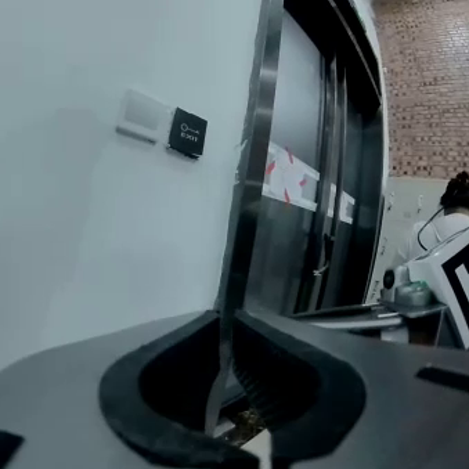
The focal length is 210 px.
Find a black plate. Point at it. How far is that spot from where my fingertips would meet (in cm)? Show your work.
Where the fingertips would meet: pixel (237, 313), depth ≈ 11.0 cm
Black plate: pixel (186, 132), depth ≈ 40.7 cm
Ahead = object depth - fingertip depth = 40.7 - 11.0 = 29.7 cm
Right of the fingertips ≈ -8.4 cm
Down from the fingertips ≈ -22.8 cm
Straight-line distance = sqrt(ahead^2 + right^2 + down^2) = sqrt(29.7^2 + (-8.4)^2 + (-22.8)^2) = 38.4 cm
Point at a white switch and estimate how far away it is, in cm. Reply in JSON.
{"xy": [143, 115], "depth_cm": 34.9}
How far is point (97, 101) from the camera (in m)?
0.292
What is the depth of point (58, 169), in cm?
27.0
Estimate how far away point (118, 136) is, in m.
0.326
